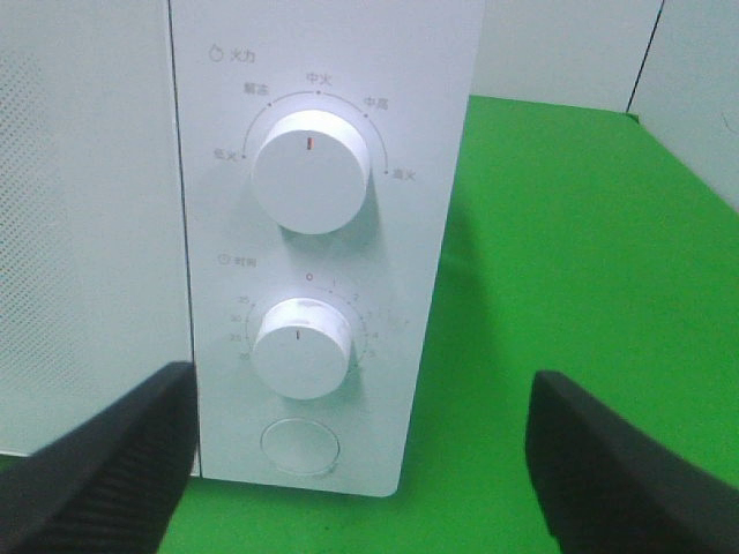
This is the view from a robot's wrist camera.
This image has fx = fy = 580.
[request] Which one's nearer, the surface at (446, 401) or the surface at (148, 172)?
[reply] surface at (148, 172)
[request] Less than 5 inches between the lens and the surface at (51, 163)?
[reply] no
[request] How far is the surface at (299, 394) from where the picture was taken, in inches? Round it. Just the number.
[reply] 9
[request] Range to the surface at (592, 127), in inches? Round it. Just the number.
[reply] 35
[request] Checking: how far is the surface at (365, 453) from my camera right now, in inches? Round it. Just the number.
[reply] 10
[request] Camera distance of the surface at (151, 334), in inches? Round it. Just the number.
[reply] 9
